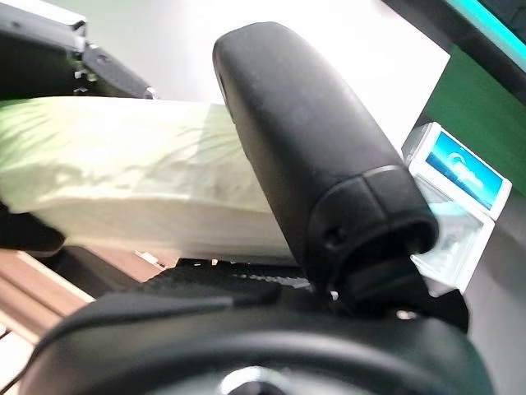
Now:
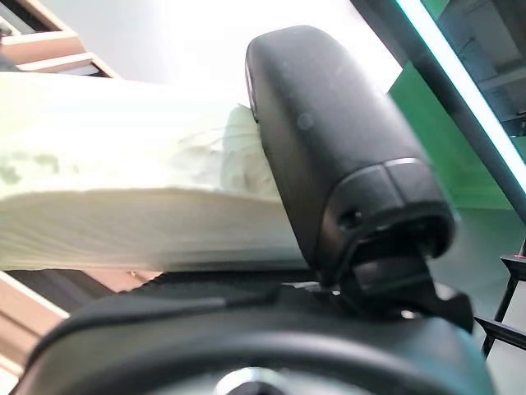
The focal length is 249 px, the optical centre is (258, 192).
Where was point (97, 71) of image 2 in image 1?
hidden
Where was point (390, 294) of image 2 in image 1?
on the gripper
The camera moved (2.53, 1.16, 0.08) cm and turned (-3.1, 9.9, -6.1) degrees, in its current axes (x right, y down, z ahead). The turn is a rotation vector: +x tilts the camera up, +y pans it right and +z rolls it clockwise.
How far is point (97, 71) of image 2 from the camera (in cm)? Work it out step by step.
Match in image 1: hidden, so can't triangulate
Depth ≈ 70.4 cm
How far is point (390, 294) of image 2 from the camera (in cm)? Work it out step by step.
Match in image 1: it moves with the camera, so can't triangulate
Depth ≈ 5.6 cm
